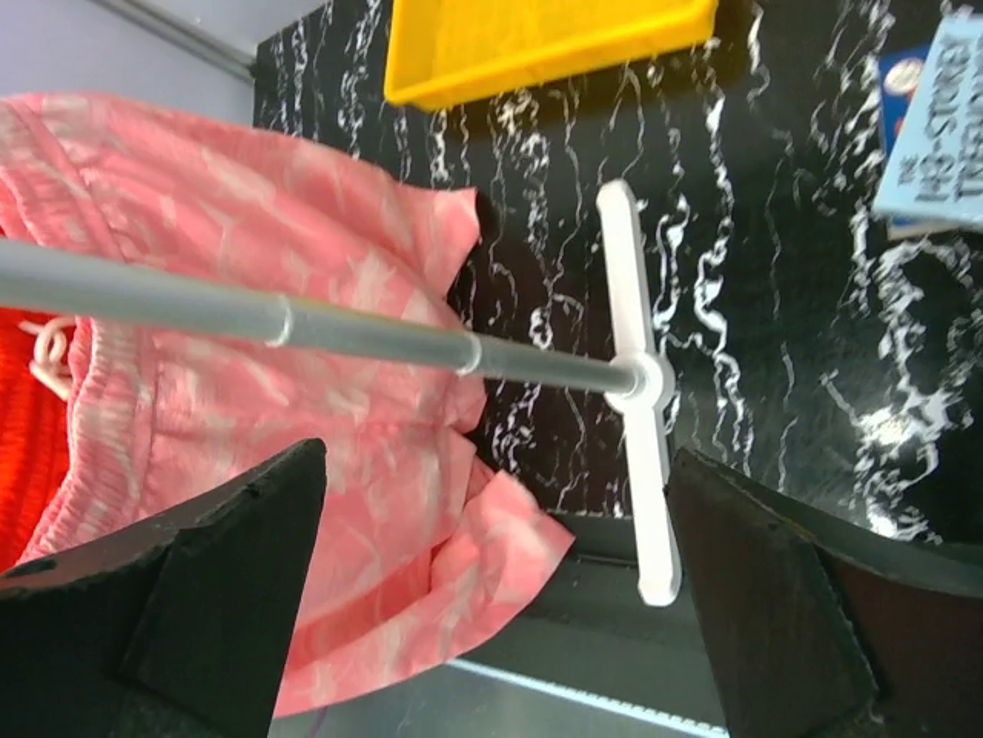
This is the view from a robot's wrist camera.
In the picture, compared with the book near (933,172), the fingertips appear lower.
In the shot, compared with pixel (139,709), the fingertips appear higher.
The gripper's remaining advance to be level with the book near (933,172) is 275 mm.
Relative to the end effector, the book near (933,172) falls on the right.
